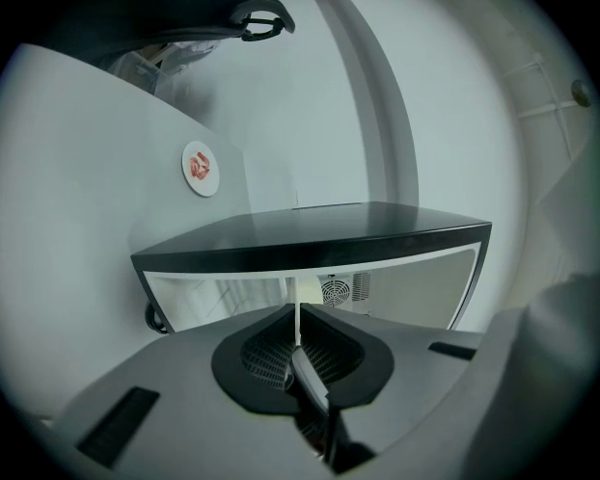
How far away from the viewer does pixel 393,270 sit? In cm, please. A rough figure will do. 30cm
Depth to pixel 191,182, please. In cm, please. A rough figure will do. 29cm
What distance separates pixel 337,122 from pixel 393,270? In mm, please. 667mm
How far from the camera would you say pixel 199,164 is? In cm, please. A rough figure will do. 31cm
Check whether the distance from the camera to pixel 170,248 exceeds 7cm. yes
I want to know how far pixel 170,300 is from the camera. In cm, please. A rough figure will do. 16cm
